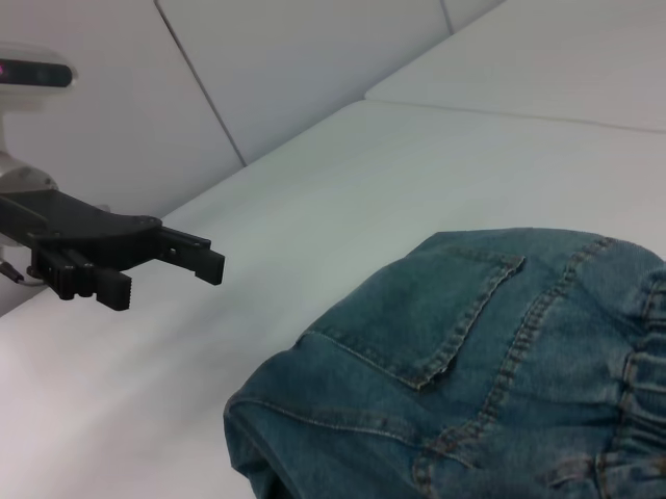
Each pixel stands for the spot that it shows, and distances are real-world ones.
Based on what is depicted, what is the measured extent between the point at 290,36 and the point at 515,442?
2.301 feet

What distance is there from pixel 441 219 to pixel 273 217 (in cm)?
23.1

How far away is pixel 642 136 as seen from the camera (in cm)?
51.0

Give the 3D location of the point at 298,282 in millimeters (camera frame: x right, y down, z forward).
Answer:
(-37, 28, 552)

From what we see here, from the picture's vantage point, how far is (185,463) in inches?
16.37

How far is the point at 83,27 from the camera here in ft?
2.425

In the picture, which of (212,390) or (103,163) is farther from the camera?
(103,163)

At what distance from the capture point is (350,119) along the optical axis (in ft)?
2.885

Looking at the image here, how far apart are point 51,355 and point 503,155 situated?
1.606 ft

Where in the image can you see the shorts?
[468,374]

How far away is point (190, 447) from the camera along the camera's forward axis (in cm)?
42.7

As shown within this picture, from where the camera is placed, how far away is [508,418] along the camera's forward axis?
12.39 inches

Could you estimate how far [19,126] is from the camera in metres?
0.742

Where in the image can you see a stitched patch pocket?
(437, 317)

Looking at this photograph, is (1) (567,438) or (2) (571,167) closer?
(1) (567,438)

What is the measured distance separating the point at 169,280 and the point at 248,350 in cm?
21.8

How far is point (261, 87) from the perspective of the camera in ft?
2.877

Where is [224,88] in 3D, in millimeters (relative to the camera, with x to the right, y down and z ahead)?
(-156, -218, 851)

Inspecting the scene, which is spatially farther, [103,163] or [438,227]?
[103,163]
